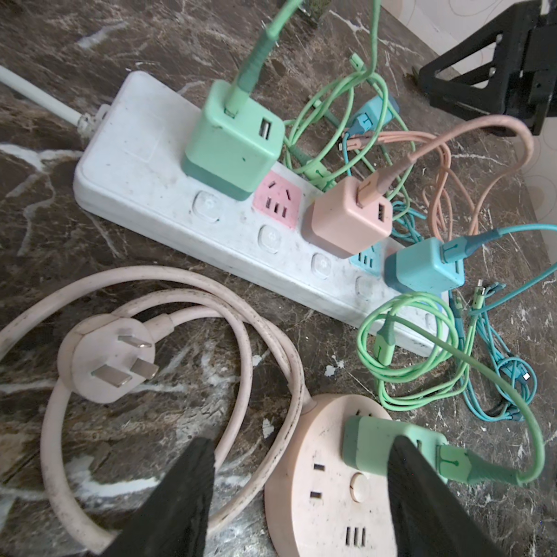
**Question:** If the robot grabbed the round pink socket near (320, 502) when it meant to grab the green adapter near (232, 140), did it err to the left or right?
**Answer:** right

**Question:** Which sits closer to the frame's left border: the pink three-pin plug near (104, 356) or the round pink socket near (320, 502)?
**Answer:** the pink three-pin plug

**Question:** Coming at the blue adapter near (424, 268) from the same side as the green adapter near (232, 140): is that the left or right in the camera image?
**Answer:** left

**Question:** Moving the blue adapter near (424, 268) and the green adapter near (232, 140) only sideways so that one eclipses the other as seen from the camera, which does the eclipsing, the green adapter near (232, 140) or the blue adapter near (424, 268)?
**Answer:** the green adapter

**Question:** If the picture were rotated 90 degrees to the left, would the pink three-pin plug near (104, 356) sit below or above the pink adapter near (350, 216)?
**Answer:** below

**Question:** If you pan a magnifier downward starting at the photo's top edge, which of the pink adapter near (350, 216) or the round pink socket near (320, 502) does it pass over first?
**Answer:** the pink adapter

